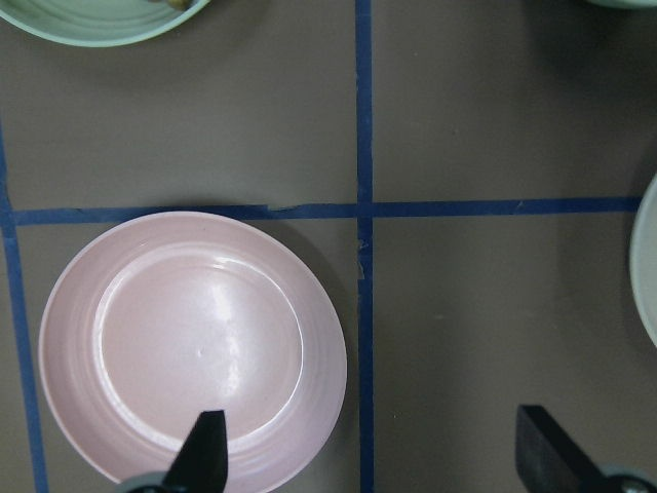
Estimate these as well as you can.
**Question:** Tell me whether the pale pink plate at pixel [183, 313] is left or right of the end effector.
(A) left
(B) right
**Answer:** A

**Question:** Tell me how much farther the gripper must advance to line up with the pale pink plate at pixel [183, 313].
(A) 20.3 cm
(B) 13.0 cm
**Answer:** B

